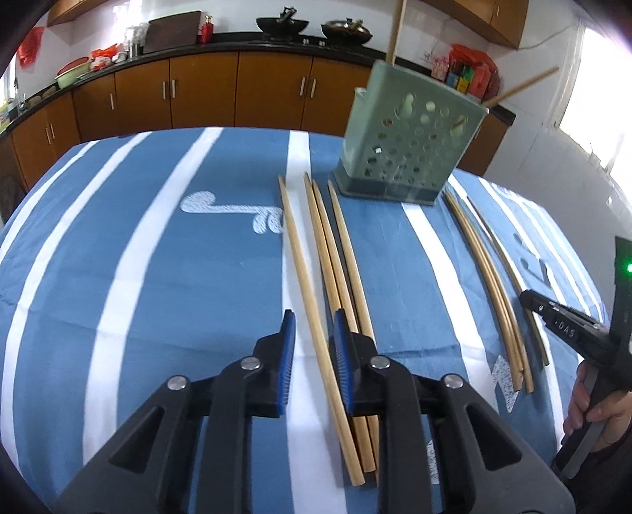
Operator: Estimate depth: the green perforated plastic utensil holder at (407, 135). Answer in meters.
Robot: The green perforated plastic utensil holder at (407, 135) sits about 0.197 meters away.
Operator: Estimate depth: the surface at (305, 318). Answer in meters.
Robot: The surface at (305, 318) sits about 0.153 meters away.
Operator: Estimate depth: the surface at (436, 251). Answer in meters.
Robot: The surface at (436, 251) sits about 0.220 meters away.
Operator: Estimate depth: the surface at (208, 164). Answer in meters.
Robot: The surface at (208, 164) sits about 0.248 meters away.
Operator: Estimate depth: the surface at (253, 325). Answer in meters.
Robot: The surface at (253, 325) sits about 0.142 meters away.
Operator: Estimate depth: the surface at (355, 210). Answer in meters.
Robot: The surface at (355, 210) sits about 0.237 meters away.
